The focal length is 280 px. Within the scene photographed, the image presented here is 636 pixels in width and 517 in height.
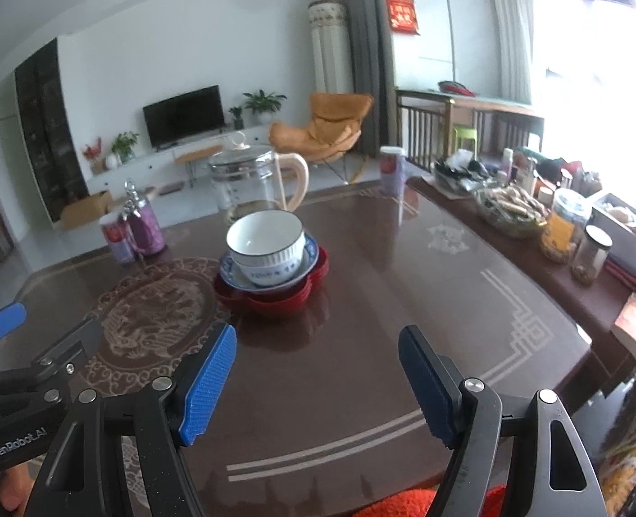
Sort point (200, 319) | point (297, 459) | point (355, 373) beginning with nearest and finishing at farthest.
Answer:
point (297, 459) → point (355, 373) → point (200, 319)

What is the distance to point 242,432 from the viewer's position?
26.1cm

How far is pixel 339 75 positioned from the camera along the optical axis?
2.327 meters

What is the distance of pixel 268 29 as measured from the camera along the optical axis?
2169 mm

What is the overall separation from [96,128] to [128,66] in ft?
2.542

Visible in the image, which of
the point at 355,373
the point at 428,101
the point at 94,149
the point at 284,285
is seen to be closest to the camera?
the point at 355,373

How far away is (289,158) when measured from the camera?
568mm

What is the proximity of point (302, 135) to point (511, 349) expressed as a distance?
2.089 meters

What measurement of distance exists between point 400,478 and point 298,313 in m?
0.271

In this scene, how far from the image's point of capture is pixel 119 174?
2384mm

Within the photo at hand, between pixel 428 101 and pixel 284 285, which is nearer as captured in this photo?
pixel 284 285

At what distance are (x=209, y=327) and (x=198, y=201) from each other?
2.087 meters

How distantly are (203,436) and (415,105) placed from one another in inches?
99.26

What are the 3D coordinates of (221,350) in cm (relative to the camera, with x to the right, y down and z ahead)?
(-3.7, 3.6, 9.9)

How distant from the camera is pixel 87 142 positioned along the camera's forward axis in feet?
7.019

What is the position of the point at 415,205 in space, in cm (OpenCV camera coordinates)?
(24.2, -13.1, 65.5)

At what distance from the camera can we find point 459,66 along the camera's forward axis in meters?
2.064

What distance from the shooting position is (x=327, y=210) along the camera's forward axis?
2.199 feet

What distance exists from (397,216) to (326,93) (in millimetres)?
2039

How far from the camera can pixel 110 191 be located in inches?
95.49

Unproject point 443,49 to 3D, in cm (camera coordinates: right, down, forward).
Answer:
(124.4, -203.3, 193.4)

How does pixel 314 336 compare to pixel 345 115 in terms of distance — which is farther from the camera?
pixel 345 115

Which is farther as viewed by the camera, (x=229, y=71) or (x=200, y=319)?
(x=229, y=71)
